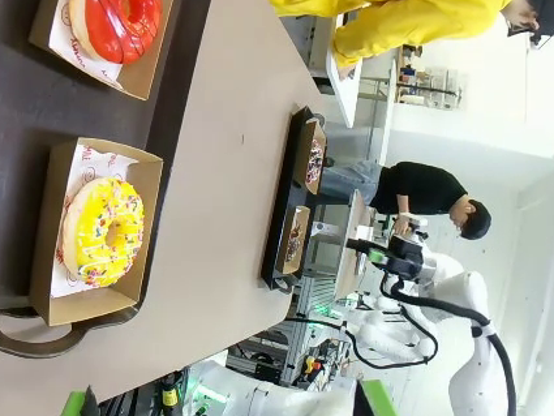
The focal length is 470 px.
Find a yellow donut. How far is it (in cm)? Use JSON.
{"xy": [104, 217], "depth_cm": 37.7}
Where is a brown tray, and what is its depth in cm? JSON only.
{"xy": [5, 99], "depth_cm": 29.2}
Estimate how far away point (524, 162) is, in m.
4.024
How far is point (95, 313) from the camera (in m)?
0.388
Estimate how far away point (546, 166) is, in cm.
388.1
